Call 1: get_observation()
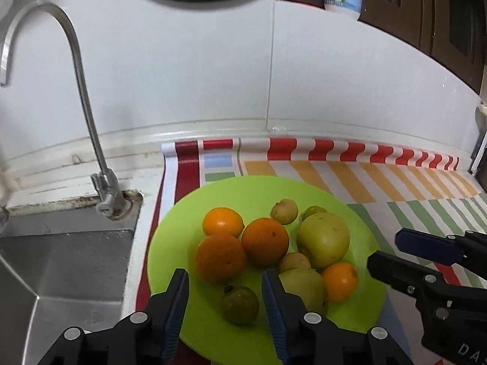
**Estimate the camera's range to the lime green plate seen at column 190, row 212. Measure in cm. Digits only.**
23.3

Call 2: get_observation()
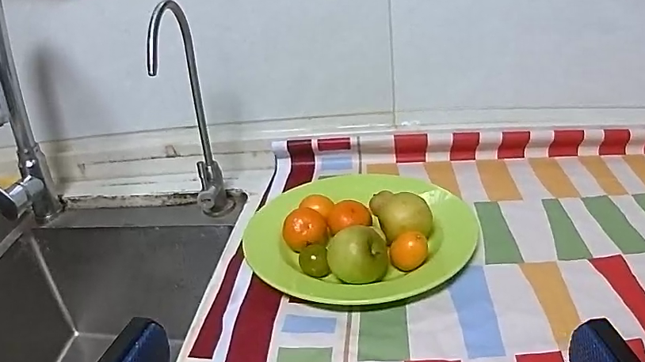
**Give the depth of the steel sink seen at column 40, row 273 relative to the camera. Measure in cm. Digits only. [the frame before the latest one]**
30.6

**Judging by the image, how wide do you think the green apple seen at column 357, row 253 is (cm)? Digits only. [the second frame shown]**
5.0

